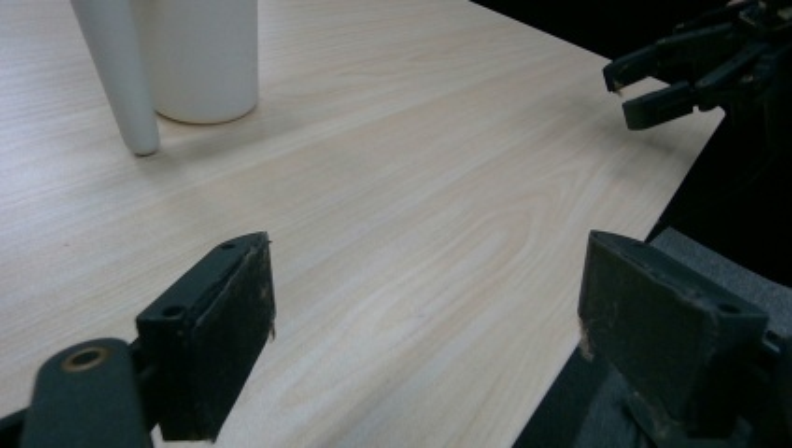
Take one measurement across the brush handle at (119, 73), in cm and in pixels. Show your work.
Real span ≈ 2.0 cm
Edge pixels: (101, 80), (143, 66)
Apparent span = sqrt((143 - 101)^2 + (80 - 66)^2) = 44 px
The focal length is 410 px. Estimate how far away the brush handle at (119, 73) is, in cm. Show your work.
Depth = focal length * real span / apparent span = 410 * 2.0 / 44 = 18.6 cm
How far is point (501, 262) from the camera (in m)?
0.21
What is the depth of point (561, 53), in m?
0.50
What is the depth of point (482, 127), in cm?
32.3
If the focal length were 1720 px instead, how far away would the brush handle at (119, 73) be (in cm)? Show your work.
Depth = focal length * real span / apparent span = 1720 * 2.0 / 44 = 78.2 cm
